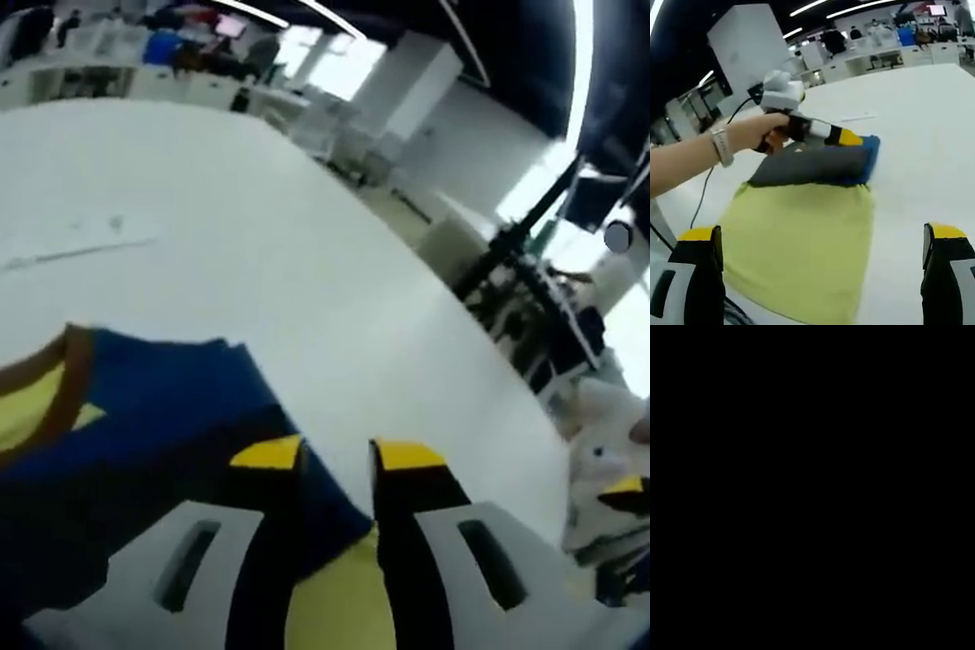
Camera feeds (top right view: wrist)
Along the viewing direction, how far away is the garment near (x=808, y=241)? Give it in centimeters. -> around 26.2 cm
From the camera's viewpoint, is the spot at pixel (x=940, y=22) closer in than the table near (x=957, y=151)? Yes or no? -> no
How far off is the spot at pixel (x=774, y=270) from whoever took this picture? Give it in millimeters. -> around 238 mm
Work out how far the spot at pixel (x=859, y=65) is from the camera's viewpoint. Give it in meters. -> around 2.569 m
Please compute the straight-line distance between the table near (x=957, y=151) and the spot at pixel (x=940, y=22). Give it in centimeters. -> around 485.7 cm
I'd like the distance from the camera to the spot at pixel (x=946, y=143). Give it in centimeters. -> around 28.7 cm
